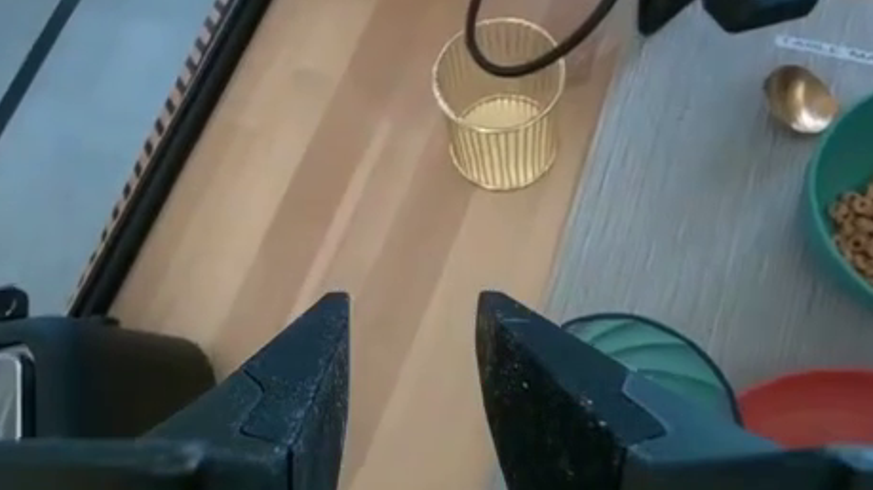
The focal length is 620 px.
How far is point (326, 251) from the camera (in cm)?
47.9
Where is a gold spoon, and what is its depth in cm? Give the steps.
Position in the image: (801, 103)
Opposite edges: (781, 123), (817, 76)
Apparent size = √((817 − 781)² + (123 − 76)²) = 59 px
Real size ≈ 3.8 cm
Distance from the camera = focal length × real size ÷ apparent size = 620 × 3.8 ÷ 59 = 39.9 cm
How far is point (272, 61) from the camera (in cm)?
55.1
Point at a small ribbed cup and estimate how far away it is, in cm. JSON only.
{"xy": [497, 109], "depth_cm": 46.5}
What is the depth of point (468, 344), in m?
0.429
